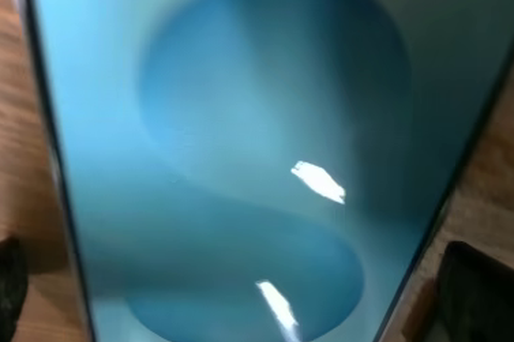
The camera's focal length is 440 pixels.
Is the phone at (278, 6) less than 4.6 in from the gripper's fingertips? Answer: yep
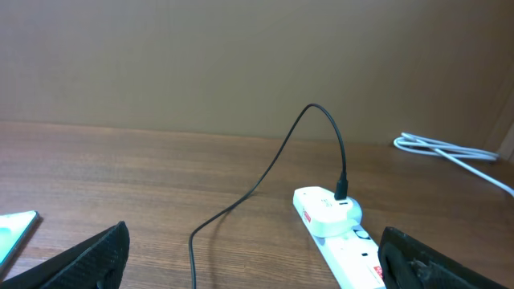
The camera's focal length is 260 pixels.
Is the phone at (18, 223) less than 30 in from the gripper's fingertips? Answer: yep
